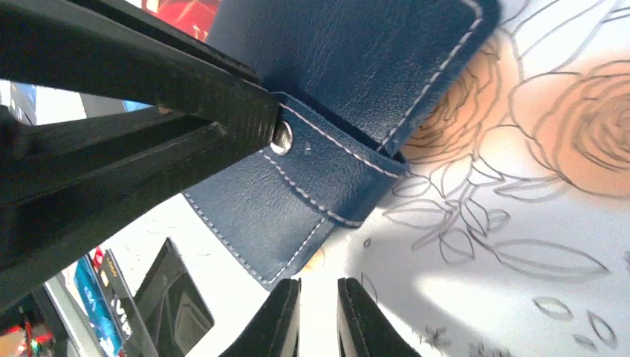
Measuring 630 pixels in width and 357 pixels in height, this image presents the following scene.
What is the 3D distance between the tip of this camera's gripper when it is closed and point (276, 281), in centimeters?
1.6

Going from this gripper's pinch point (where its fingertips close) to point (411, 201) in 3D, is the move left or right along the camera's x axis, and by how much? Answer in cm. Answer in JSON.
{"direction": "right", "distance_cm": 2.4}

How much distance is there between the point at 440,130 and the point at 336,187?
30mm

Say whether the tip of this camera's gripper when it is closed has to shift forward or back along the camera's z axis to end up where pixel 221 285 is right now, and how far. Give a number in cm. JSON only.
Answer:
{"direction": "forward", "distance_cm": 5.3}

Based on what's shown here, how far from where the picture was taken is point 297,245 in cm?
9.5

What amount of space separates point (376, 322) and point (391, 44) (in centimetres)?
6.1

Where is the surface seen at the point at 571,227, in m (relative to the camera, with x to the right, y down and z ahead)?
(0.055, 0.010, 0.068)

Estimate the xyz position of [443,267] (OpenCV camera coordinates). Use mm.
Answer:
(34, 23, 86)

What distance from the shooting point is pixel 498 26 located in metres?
0.07

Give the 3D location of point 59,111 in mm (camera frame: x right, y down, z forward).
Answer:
(-207, -56, 253)

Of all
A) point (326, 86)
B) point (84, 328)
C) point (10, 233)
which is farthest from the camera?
point (84, 328)

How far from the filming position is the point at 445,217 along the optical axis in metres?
0.08

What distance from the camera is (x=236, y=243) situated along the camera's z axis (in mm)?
109

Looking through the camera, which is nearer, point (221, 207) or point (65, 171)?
point (65, 171)

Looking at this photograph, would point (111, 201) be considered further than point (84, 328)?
No

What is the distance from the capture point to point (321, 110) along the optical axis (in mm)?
83

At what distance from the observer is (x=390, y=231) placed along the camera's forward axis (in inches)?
3.70

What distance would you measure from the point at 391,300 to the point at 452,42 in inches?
2.83

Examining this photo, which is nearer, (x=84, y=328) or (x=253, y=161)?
(x=253, y=161)

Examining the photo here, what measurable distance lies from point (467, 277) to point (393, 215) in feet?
0.08

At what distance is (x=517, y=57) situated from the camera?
7.0 centimetres

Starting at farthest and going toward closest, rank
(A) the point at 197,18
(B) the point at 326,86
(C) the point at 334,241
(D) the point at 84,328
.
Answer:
(D) the point at 84,328, (A) the point at 197,18, (C) the point at 334,241, (B) the point at 326,86

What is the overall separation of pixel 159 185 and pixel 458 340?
0.284 ft

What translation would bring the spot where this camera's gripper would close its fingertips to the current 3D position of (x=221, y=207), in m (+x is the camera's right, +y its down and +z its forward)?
(-0.035, -0.025, 0.015)

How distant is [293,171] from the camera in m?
0.09

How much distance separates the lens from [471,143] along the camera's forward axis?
0.08 m

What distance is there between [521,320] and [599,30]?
2.54 inches
